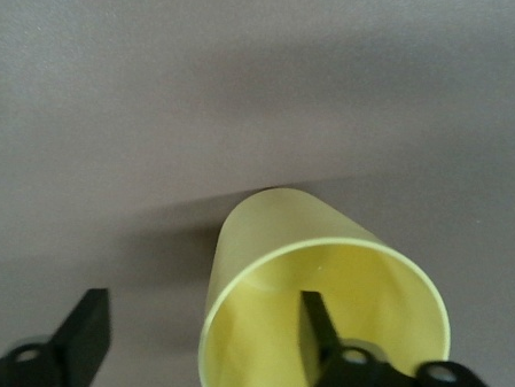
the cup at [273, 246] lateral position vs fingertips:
2 centimeters right
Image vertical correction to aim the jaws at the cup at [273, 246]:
up
